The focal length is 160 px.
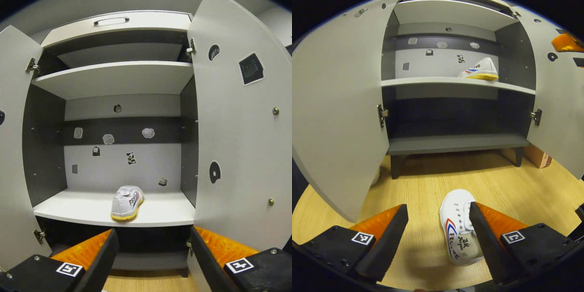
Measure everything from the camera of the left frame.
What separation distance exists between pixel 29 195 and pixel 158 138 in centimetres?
53.9

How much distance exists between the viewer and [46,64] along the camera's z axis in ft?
1.305

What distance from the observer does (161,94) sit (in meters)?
0.629

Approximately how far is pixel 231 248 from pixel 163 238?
1.599 ft

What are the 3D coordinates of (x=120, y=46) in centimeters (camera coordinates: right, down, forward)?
(-10.1, -44.1, 47.2)

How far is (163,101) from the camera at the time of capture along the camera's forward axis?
628mm

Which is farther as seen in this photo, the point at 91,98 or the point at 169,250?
the point at 91,98

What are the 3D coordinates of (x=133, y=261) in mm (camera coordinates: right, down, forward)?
(-40, 393, 335)

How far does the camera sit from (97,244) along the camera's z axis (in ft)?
0.349

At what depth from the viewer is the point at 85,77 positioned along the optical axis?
0.420m

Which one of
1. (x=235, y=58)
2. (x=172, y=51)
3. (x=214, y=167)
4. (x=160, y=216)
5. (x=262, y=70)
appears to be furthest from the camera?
(x=172, y=51)

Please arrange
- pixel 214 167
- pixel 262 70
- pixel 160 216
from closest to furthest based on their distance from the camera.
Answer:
1. pixel 262 70
2. pixel 214 167
3. pixel 160 216

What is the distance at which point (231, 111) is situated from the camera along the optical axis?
0.193m

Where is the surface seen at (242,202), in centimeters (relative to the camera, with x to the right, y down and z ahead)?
(12.4, 8.1, 15.5)

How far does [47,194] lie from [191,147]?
1.787 feet

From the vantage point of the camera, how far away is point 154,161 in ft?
2.052

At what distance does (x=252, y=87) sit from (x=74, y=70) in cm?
45.0

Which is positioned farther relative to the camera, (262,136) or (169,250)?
(169,250)

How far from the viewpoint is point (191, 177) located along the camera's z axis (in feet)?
1.520

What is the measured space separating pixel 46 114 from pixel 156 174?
521 millimetres

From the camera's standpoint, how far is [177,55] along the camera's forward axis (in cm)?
54.4

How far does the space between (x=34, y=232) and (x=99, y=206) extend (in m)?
0.255

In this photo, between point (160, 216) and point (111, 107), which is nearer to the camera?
point (160, 216)
